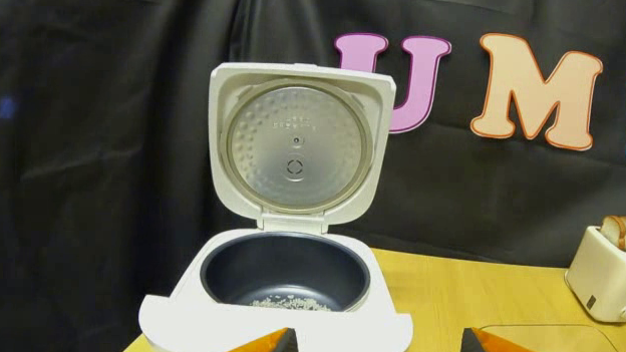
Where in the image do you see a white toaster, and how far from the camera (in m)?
(613, 271), 0.376 m

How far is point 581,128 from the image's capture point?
24.16 inches

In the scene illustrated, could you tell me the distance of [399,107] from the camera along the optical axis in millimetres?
774

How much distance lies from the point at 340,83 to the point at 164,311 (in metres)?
0.319

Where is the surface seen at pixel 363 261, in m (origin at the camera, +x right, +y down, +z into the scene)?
(0.057, 0.114, 0.361)

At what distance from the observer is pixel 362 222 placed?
84.4 centimetres

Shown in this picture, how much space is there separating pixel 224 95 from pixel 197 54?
0.456m

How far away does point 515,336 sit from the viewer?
0.392m

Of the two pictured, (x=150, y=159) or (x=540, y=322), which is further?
(x=150, y=159)

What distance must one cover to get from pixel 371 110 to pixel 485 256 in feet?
2.096

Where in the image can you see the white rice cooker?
(289, 311)

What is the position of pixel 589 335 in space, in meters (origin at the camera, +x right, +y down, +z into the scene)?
(0.485, 0.332, 0.349)

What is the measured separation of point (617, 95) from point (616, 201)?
346 millimetres

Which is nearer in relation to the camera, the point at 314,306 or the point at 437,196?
the point at 314,306

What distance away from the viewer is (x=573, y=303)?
1.530ft

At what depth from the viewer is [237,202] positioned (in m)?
0.439

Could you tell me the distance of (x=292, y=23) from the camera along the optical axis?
2.675 feet

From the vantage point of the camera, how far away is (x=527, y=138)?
0.672 metres

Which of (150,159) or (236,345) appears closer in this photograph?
(236,345)

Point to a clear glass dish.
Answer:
(555, 346)
